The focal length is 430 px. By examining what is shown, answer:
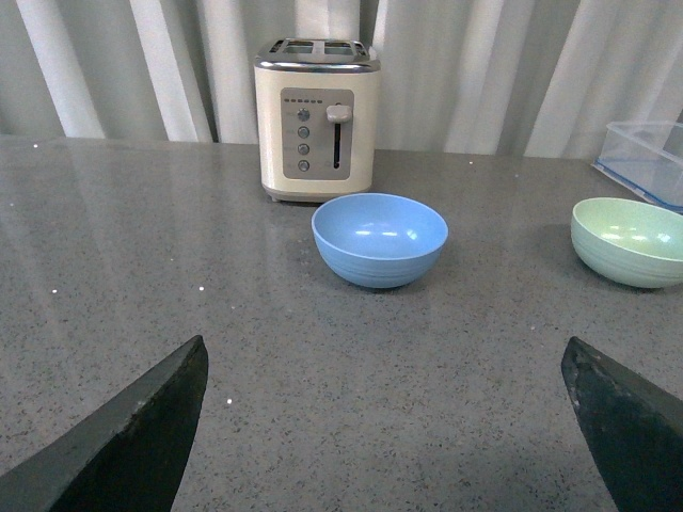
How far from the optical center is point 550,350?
359 millimetres

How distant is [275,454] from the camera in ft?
0.889

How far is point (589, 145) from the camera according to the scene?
785 millimetres

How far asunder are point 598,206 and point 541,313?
0.606ft

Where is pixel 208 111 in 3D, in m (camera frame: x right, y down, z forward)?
(-0.243, -0.277, 0.778)

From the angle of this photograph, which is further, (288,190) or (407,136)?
(407,136)

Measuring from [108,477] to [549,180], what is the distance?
2.472 ft

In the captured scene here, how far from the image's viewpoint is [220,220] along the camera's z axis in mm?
537

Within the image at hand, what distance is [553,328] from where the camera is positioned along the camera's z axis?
1.262ft

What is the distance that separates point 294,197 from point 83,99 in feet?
1.590

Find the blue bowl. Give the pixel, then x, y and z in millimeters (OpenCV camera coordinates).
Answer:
[381,240], at (45, -25, 482)

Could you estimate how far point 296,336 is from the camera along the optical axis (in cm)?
36.4

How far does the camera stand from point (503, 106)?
741 mm

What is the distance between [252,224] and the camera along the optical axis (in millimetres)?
529

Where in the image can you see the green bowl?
(632,241)

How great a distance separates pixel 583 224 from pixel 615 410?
41.8 cm

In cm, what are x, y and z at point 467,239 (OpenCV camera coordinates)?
(15.4, -2.8, 51.7)

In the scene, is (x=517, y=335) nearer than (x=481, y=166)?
Yes

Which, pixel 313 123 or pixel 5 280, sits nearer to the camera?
pixel 5 280
